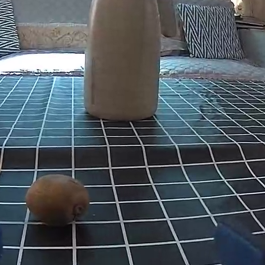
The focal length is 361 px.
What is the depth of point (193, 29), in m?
1.951
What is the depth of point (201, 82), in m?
0.924
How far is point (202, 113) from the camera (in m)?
0.638
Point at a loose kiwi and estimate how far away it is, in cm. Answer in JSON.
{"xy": [57, 200], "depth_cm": 31.2}
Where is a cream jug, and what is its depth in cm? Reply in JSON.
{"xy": [123, 40], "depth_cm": 53.9}
